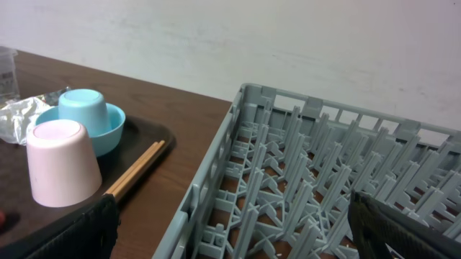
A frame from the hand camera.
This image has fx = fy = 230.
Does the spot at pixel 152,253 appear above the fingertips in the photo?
no
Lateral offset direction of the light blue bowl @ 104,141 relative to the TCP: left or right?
left
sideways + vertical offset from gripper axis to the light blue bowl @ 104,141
7.1in to the left; 3.4in down
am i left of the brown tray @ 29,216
no
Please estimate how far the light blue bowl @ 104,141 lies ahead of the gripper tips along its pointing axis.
around 8.9in
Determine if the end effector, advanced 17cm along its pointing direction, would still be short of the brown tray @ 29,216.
no
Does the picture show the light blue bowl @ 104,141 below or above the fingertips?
above
